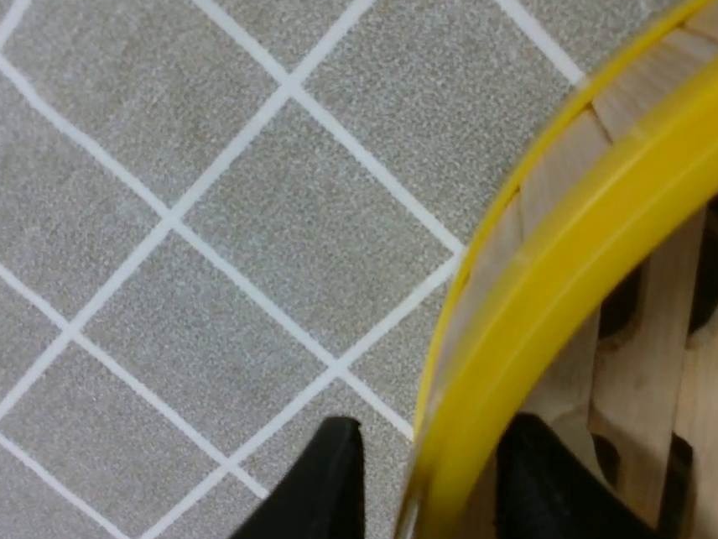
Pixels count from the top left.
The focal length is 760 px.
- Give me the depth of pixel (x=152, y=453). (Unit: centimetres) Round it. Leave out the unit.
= 18
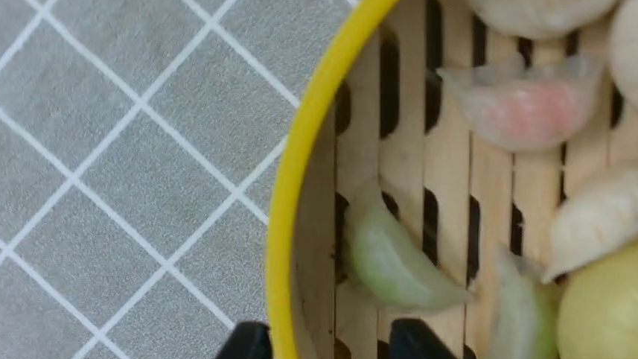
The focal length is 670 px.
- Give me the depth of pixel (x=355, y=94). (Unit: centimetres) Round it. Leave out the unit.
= 21
